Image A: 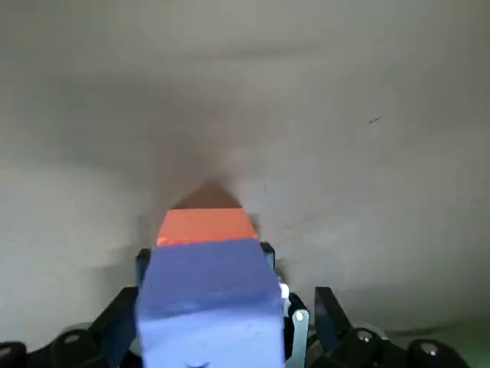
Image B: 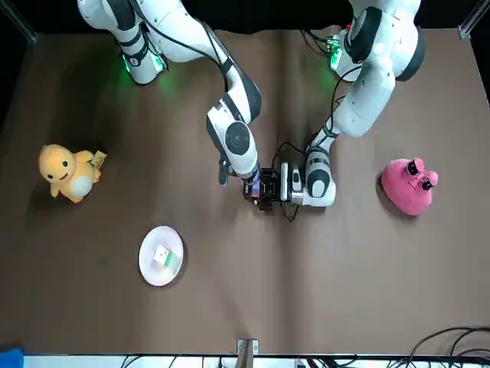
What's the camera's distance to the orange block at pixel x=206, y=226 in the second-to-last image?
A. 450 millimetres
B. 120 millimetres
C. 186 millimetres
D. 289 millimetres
C.
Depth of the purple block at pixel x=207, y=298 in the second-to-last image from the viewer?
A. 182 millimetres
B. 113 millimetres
B.
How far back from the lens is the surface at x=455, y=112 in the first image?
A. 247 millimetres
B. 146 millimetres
A.
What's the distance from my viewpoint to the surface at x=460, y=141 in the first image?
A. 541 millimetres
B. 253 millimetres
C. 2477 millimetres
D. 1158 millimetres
B.
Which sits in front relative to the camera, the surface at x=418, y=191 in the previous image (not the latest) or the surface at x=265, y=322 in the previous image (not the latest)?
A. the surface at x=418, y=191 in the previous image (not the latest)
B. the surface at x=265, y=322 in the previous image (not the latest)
B.
